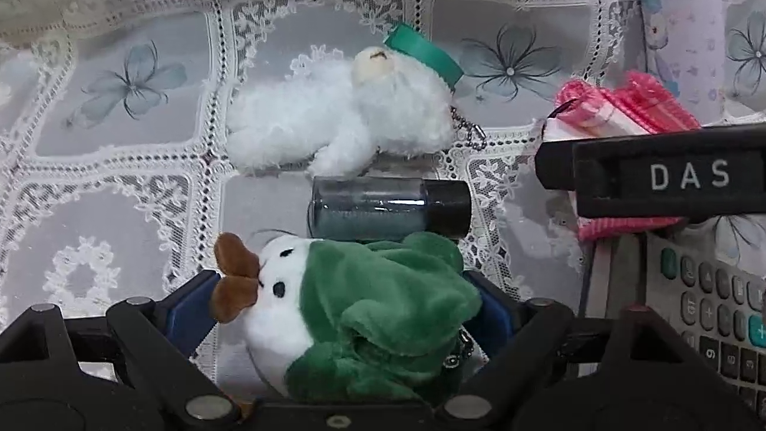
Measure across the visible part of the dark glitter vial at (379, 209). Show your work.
True size ≈ 7.0 cm
Opposite edges: (308, 209), (471, 209)
Size in pixels = 471 − 308 = 163 px
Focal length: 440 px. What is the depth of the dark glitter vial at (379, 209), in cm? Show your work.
Depth = focal length × true size ÷ size in pixels = 440 × 7.0 ÷ 163 = 18.9 cm
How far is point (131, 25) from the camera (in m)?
0.261
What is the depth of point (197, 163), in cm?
21.9
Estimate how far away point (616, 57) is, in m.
0.254
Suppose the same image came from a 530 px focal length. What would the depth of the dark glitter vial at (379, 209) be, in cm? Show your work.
Depth = focal length × true size ÷ size in pixels = 530 × 7.0 ÷ 163 = 22.8 cm
